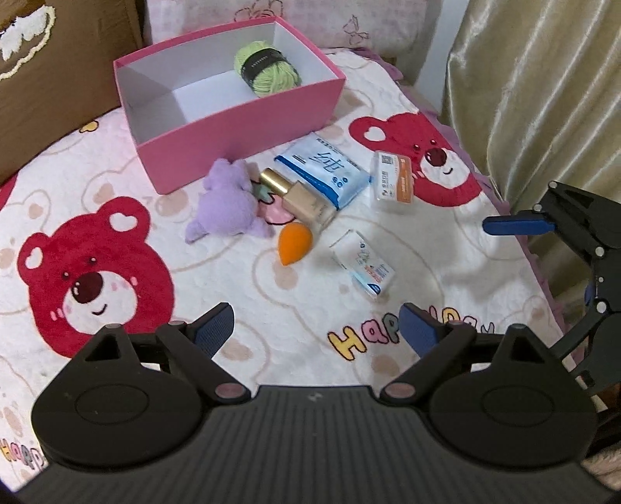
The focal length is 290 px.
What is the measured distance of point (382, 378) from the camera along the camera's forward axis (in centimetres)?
31.6

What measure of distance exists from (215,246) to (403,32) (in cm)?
63.7

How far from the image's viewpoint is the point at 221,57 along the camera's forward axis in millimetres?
411

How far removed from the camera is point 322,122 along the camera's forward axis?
16.75 inches

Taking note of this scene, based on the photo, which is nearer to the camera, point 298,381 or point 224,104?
point 298,381

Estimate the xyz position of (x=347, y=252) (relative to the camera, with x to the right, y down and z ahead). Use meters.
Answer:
(0.041, 0.015, 0.356)

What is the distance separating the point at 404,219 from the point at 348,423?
15.23 inches

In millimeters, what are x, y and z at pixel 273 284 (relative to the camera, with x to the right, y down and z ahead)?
(-49, 53, 342)

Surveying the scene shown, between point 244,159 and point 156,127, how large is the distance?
0.16 m

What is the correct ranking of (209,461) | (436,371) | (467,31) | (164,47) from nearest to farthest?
1. (209,461)
2. (436,371)
3. (164,47)
4. (467,31)

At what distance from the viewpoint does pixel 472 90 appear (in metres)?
0.65

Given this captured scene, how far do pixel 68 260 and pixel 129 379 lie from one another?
0.37 meters

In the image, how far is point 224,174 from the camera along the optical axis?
34.6 centimetres

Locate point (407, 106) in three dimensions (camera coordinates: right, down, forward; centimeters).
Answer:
(18.2, -26.1, 50.4)

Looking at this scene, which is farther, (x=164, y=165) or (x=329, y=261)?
(x=329, y=261)

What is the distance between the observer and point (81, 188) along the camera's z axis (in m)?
0.32

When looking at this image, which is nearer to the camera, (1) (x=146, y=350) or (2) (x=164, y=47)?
(1) (x=146, y=350)

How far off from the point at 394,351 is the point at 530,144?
2.299 feet

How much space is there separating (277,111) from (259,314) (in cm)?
24.9

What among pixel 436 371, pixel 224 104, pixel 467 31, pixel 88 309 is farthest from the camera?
pixel 467 31

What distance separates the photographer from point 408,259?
1.270 ft

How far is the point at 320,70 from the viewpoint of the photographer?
1.264ft

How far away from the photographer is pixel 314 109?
383 millimetres
